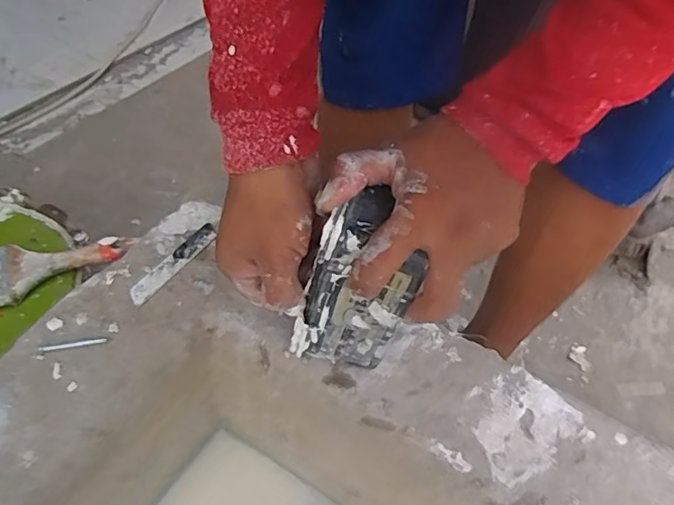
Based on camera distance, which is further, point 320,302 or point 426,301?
point 320,302

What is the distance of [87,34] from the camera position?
1.438 meters

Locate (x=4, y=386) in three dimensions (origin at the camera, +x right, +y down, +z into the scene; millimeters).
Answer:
(-230, 93, 356)

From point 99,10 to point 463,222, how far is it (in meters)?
1.561

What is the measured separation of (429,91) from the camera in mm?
579

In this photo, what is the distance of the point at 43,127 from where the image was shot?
1000mm

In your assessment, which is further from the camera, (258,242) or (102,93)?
(102,93)

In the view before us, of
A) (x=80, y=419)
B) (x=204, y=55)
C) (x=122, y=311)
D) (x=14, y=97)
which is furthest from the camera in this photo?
(x=204, y=55)

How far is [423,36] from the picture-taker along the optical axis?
1.661 ft

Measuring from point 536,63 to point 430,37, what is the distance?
9.31 inches

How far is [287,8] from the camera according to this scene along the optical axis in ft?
0.943

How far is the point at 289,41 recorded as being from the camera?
295mm

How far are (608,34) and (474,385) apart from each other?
248mm

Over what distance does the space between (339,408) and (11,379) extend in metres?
0.237

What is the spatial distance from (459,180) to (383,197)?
0.049m

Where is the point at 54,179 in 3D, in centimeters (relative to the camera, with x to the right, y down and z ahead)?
(-49.0, -12.6, 89.4)

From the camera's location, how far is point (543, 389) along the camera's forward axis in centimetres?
41.8

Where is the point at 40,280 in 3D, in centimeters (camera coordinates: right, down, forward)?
(-29.1, 2.8, 50.5)

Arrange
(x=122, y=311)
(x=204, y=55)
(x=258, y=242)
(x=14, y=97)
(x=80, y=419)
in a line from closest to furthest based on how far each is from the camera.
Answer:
(x=258, y=242) < (x=80, y=419) < (x=122, y=311) < (x=14, y=97) < (x=204, y=55)

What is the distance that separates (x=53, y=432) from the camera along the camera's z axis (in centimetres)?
34.5

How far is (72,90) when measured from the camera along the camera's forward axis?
107.5 centimetres

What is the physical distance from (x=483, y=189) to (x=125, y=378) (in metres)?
0.277

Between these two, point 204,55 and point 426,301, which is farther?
point 204,55
